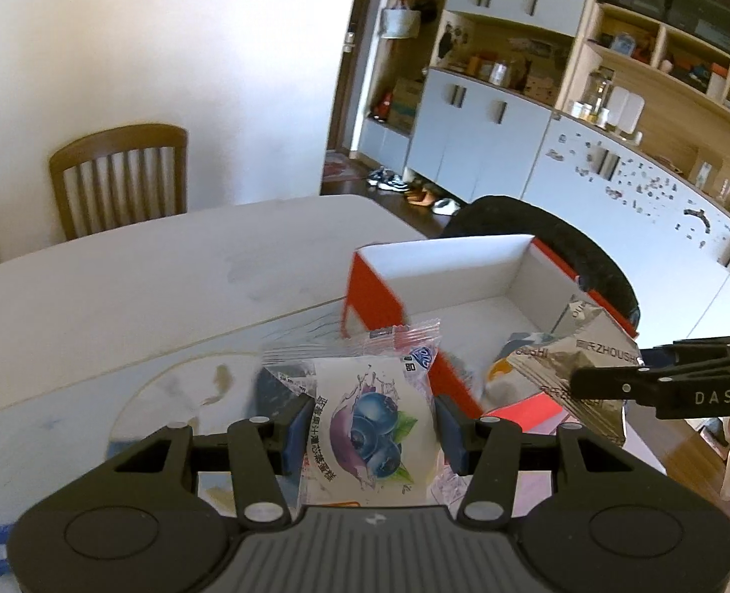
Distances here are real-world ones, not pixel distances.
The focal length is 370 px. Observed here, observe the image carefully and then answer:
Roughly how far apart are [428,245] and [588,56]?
6.743 ft

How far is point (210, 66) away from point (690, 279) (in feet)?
7.132

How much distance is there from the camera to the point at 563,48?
1.732 meters

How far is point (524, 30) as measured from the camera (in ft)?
5.880

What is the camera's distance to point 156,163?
3.275 ft

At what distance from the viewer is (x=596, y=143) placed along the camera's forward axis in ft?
5.071

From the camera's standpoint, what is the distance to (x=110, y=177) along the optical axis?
0.941 metres

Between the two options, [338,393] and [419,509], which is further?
[338,393]

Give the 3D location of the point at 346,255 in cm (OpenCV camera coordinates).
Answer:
(-2.8, -6.1, 56.5)

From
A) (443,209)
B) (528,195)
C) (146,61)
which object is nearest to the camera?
(146,61)

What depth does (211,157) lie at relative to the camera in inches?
45.18

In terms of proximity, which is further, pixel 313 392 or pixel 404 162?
pixel 404 162

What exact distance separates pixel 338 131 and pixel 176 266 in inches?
120.03

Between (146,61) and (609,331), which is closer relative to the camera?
(609,331)

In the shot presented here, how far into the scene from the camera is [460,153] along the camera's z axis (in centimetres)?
229.6

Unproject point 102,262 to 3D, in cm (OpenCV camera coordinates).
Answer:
(-38.3, -5.3, 45.0)

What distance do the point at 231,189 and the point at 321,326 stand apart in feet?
3.370

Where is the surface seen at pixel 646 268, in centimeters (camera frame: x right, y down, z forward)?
(141.2, -15.8, 150.1)

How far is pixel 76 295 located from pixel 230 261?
0.230 m

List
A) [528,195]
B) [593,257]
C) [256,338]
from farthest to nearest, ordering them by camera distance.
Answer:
[528,195] → [593,257] → [256,338]

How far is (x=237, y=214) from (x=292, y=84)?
0.805m

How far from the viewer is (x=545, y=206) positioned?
1907 mm

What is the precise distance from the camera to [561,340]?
0.680 feet
